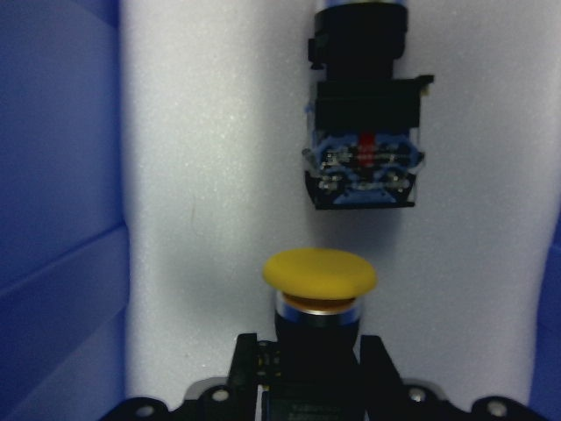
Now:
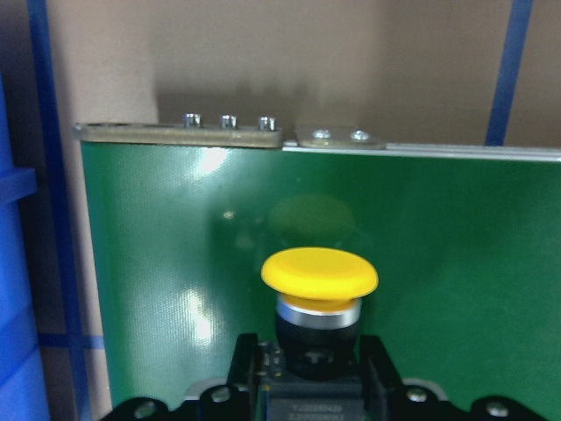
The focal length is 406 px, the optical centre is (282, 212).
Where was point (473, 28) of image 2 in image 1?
out of view
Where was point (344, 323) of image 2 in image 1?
moved
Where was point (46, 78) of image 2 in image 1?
out of view
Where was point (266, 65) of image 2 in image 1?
out of view
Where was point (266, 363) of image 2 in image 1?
moved
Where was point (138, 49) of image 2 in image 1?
out of view
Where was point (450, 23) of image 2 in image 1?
out of view
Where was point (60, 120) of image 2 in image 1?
out of view
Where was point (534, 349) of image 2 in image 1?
out of view
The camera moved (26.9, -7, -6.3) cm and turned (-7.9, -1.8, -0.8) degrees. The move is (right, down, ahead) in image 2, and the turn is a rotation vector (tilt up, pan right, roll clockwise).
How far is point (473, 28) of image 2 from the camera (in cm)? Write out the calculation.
In image 1: out of view, so can't triangulate
Estimated depth ≈ 20.1 cm
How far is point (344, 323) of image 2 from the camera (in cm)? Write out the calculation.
In image 1: it moved, so can't triangulate
Estimated depth ≈ 13.4 cm
